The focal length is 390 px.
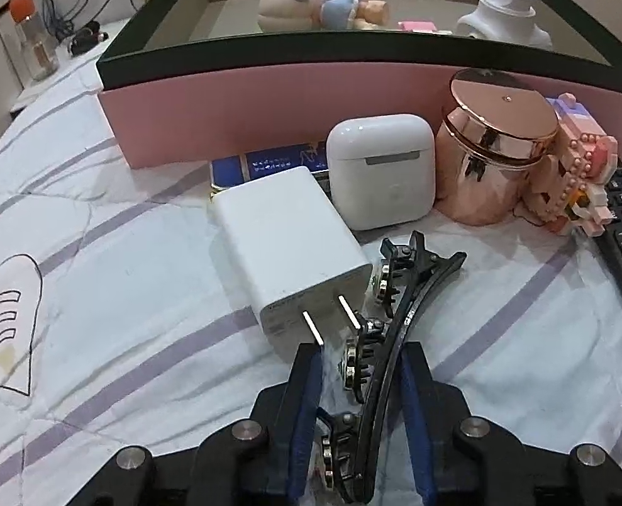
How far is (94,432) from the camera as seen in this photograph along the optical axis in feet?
0.35

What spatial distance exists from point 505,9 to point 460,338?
0.667 ft

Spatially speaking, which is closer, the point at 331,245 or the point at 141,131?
the point at 331,245

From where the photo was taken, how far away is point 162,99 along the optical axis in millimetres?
147

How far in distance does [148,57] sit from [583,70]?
193 millimetres

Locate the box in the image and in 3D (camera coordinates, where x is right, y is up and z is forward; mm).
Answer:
[365, 119], at (20, 49, 137)

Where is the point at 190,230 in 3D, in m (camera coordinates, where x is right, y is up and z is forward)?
(-0.049, 0.009, 0.152)

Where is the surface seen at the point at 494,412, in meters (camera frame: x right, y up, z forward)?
(0.058, -0.052, 0.108)

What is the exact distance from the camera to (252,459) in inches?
2.86

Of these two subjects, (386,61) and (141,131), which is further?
(141,131)

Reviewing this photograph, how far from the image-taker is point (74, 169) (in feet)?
0.58

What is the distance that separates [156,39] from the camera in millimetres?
189

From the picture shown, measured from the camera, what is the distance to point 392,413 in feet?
0.36

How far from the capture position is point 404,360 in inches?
4.17

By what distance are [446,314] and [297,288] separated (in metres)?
0.05

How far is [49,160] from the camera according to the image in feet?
0.60

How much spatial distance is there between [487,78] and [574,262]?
0.09 metres
